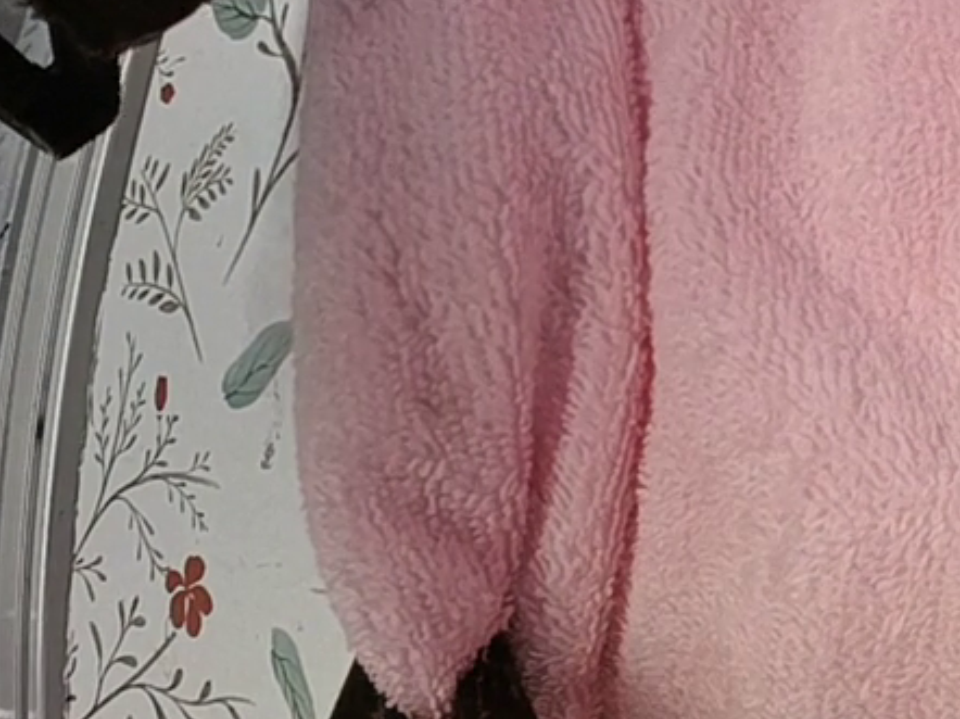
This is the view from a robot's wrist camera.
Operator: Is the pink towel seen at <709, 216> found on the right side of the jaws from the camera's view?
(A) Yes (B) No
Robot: A
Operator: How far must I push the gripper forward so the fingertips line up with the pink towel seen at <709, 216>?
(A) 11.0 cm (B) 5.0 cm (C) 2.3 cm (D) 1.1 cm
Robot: C
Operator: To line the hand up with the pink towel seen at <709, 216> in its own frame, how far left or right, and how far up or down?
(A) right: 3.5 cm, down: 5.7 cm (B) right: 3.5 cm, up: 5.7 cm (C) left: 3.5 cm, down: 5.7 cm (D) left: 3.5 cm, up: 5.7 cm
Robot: B
